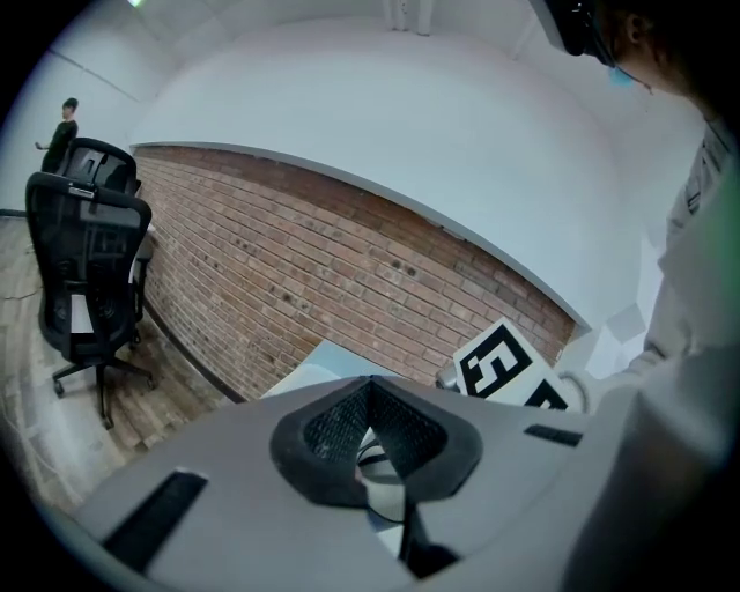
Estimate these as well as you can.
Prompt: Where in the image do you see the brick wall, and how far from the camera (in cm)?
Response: (346, 278), 73.5 cm

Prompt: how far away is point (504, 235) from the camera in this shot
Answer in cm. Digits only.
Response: 54.3

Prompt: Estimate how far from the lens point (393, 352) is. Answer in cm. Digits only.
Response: 74.7

